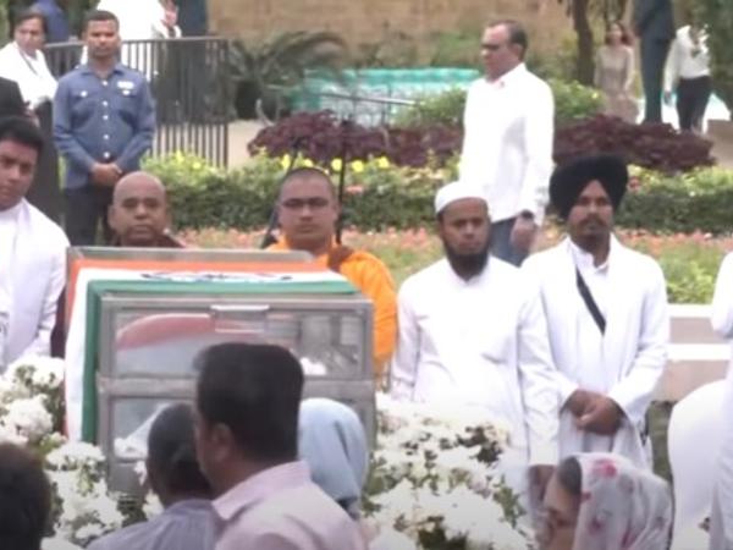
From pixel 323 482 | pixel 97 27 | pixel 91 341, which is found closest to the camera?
pixel 323 482

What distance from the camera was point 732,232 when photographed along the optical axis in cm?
1955

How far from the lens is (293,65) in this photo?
107ft

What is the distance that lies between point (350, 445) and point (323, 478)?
188 mm

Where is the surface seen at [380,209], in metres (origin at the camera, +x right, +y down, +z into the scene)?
(0.11, -0.50, 19.65)

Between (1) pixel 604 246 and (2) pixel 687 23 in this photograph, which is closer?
(1) pixel 604 246

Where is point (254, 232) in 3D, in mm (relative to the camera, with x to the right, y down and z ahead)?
(-844, -318, 19207)

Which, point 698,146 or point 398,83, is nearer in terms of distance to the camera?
point 698,146

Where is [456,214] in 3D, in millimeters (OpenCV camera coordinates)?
(325, -219, 9226)

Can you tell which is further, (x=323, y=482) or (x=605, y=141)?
(x=605, y=141)

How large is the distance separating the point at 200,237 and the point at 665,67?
7.80 metres

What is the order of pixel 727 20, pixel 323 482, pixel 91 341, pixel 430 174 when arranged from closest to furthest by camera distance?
pixel 323 482 → pixel 91 341 → pixel 430 174 → pixel 727 20

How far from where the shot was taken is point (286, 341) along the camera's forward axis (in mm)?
7356

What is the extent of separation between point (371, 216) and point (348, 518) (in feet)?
46.7

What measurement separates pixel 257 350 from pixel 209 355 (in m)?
0.11

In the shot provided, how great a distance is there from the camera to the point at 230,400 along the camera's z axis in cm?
528

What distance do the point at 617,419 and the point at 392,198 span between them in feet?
34.4

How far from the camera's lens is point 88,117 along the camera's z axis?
14015mm

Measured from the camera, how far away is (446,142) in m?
21.6

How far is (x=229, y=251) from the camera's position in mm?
8376

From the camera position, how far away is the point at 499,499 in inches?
307

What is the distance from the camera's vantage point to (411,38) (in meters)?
37.0

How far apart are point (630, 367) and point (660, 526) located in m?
2.79
